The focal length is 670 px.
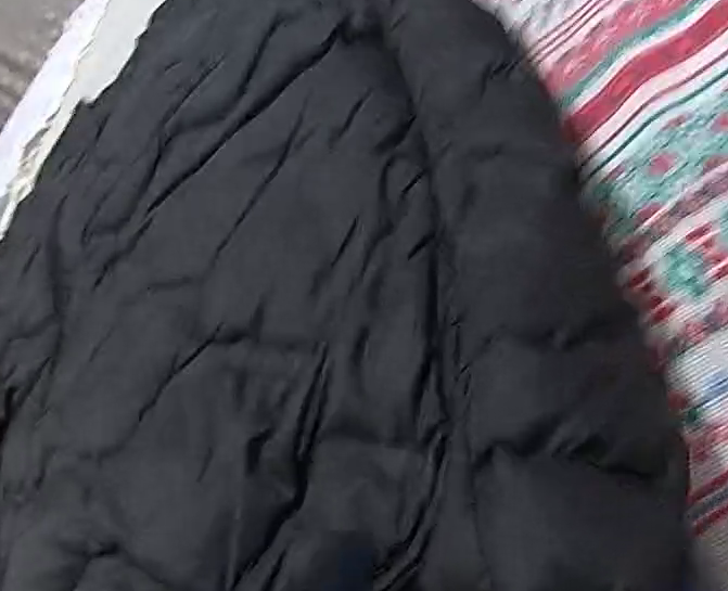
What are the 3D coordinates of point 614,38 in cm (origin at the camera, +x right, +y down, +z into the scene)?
(6.6, -7.4, 17.1)

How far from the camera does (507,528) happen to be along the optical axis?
9.9 centimetres

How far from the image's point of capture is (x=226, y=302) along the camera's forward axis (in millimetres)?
206

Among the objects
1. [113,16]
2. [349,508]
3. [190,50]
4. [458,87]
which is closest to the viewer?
[349,508]

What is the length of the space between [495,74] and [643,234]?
0.225 feet

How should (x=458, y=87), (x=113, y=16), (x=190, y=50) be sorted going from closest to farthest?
1. (x=458, y=87)
2. (x=190, y=50)
3. (x=113, y=16)

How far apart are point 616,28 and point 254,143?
0.436 feet

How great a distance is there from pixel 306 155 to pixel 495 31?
0.072 m

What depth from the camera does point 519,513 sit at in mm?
99

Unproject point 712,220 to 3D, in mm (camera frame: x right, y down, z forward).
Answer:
(73, -18, 130)

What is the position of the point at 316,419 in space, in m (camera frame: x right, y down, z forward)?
(-0.012, 0.029, 0.162)

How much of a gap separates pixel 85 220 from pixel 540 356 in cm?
28.4

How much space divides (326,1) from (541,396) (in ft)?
0.679

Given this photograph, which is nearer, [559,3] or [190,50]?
[559,3]

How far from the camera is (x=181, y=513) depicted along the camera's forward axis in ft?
0.570

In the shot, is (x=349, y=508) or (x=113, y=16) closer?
(x=349, y=508)

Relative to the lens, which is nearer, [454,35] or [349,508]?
[349,508]

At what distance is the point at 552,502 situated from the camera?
9.8 cm

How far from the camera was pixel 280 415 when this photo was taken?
16.8 cm

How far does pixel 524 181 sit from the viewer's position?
14.6 centimetres

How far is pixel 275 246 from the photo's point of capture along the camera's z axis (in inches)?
8.04

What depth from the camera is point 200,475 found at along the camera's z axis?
0.176 meters
